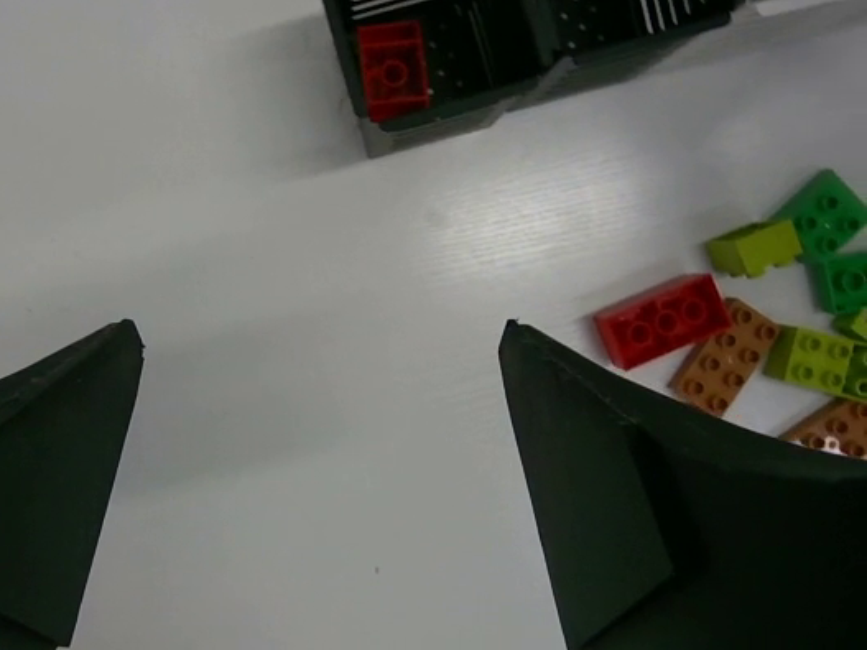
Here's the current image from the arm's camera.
Q1. Which of the two, the larger green brick at (810, 359) or the red lego at (653, 323), is closer to the fingers of the gripper?
A1. The red lego.

